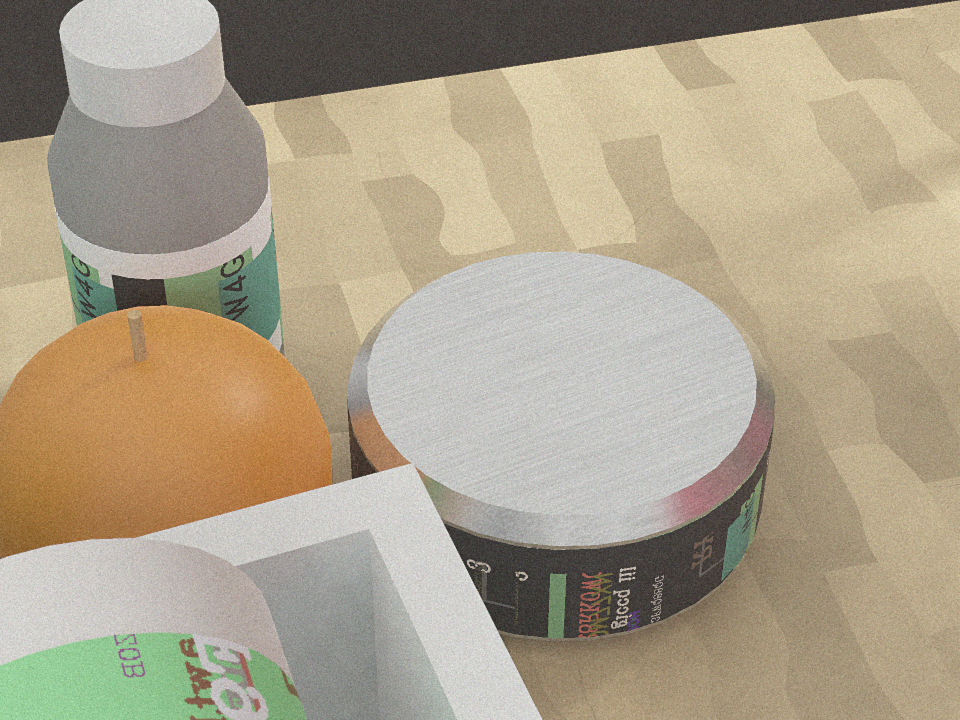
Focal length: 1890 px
How far is the can near [572, 436] from where the picture was taken, in cm?
approx. 36.1 cm
What depth does the camera see the point at [267, 417] at, in cm?
approx. 34.0 cm
From where the camera is, is the point at [524, 285] the more distant one compared to the point at [205, 507]?
yes
